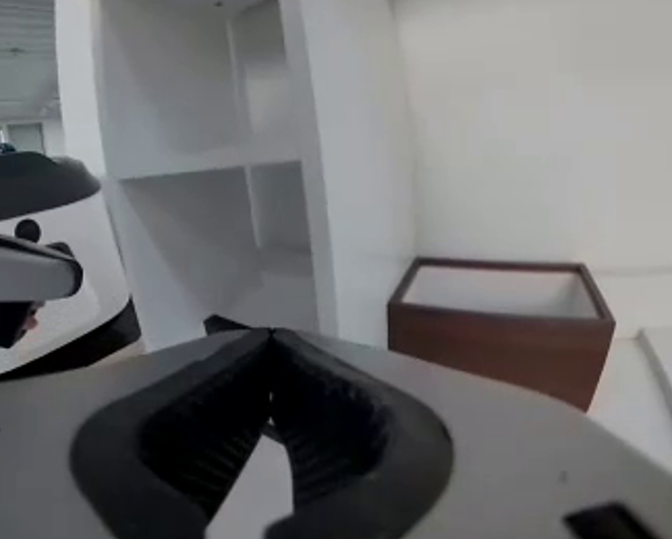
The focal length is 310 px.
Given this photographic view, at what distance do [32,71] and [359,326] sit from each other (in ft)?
15.620

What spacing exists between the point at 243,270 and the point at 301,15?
42.1 centimetres

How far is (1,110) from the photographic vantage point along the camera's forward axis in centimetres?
260.6

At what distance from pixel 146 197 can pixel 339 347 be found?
13.04 inches

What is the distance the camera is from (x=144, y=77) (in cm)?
28.5

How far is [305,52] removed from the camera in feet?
0.488

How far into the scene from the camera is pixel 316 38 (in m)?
0.155

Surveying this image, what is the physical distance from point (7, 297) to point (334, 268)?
0.205m

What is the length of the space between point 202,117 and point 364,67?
27.4 centimetres

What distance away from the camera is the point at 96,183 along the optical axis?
0.592 m

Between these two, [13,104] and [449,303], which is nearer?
[449,303]

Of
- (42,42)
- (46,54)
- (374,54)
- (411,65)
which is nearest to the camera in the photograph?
(374,54)

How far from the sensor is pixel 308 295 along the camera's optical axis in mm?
520

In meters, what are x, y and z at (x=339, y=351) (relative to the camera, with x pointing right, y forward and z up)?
(0.001, 0.105, -0.026)

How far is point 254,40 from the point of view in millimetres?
395

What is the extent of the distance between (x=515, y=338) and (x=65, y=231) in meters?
0.761

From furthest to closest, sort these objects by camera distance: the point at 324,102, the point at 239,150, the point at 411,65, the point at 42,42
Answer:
1. the point at 42,42
2. the point at 411,65
3. the point at 239,150
4. the point at 324,102

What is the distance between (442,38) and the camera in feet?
0.979

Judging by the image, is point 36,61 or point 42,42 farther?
point 36,61

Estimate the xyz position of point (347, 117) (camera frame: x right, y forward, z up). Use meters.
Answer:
(0.011, 0.200, 0.104)

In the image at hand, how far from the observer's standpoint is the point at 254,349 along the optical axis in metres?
0.106

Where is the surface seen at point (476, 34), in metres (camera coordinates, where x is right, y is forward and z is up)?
(0.173, 0.282, 0.251)

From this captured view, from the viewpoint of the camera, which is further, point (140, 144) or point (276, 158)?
point (140, 144)
